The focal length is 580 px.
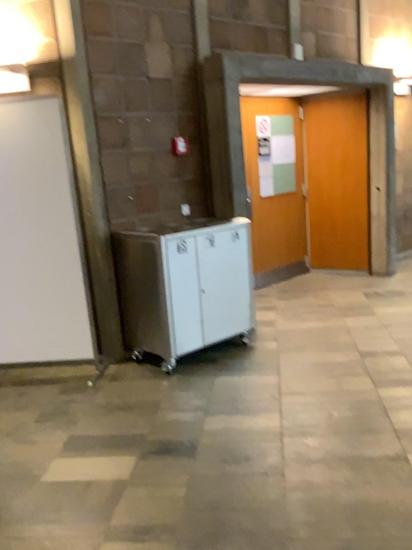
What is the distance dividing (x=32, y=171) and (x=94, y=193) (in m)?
0.46

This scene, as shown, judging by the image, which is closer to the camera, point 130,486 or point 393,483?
point 393,483

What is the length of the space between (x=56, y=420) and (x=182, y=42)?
3.05 m

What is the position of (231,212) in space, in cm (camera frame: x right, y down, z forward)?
(22, -53, 495)

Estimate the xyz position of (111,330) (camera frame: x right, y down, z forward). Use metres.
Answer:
(-0.73, 0.43, 4.51)

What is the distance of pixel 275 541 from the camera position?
7.42 ft

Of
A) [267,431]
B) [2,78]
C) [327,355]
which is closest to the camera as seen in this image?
[267,431]

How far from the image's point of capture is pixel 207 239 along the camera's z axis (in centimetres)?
423

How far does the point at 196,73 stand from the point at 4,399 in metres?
2.91

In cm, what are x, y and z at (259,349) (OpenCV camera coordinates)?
(42, 59, 453)

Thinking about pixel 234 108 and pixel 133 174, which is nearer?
pixel 133 174

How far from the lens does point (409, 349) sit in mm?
4242

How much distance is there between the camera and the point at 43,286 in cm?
414

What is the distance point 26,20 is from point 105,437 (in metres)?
2.81

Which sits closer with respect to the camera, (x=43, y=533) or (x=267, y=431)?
(x=43, y=533)

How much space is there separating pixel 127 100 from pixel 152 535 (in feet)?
10.2

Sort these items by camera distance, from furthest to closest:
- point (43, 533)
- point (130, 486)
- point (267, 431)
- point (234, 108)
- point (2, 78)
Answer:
point (234, 108) > point (2, 78) > point (267, 431) > point (130, 486) > point (43, 533)

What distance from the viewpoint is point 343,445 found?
2.95 metres

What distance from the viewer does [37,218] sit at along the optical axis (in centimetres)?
404

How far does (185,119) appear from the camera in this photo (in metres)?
4.76

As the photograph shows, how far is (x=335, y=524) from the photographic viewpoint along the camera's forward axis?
2.33m

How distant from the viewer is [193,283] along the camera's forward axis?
13.7 ft

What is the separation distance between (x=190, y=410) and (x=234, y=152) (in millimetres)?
2278
